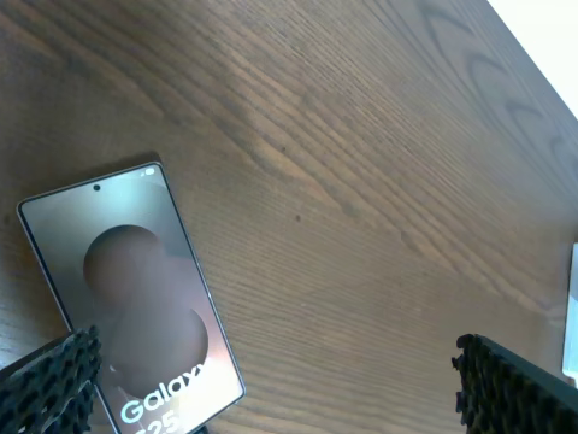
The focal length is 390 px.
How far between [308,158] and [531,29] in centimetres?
42.9

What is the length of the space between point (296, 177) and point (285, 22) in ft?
0.403

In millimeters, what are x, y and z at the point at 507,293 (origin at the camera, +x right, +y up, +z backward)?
(276, -97, -491)

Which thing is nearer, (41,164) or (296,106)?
(41,164)

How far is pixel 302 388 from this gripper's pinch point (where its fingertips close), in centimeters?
22.6

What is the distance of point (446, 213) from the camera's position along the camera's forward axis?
1.381 feet

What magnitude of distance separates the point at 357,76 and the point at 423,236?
0.170m

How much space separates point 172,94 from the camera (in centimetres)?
25.0

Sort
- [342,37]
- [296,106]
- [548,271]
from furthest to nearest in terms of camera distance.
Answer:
[548,271], [342,37], [296,106]

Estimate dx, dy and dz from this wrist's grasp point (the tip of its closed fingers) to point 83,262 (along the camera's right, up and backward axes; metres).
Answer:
(-0.108, 0.010, -0.112)

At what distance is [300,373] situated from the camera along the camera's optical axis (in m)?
0.298

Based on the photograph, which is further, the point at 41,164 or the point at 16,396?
the point at 41,164

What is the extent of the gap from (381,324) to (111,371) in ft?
0.751

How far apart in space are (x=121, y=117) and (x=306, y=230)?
0.154 meters

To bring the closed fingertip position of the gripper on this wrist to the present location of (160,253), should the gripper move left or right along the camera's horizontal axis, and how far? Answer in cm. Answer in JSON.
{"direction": "left", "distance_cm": 7.4}

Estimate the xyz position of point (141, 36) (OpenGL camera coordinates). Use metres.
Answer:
(-0.091, 0.111, -0.240)

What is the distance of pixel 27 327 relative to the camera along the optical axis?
0.199 meters

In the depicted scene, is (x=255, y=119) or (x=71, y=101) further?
(x=255, y=119)

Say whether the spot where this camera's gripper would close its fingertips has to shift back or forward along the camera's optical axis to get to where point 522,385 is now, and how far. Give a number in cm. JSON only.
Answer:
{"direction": "back", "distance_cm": 2.4}

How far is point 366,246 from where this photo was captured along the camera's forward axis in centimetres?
34.6

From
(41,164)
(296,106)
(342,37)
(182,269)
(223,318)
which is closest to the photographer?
(41,164)

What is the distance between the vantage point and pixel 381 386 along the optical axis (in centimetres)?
34.9

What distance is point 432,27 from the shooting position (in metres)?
0.424

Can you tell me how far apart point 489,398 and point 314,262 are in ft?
0.756

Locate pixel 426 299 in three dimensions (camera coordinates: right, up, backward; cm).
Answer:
(13.9, -8.3, -39.4)

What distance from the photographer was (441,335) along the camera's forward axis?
405 mm

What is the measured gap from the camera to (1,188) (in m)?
0.196
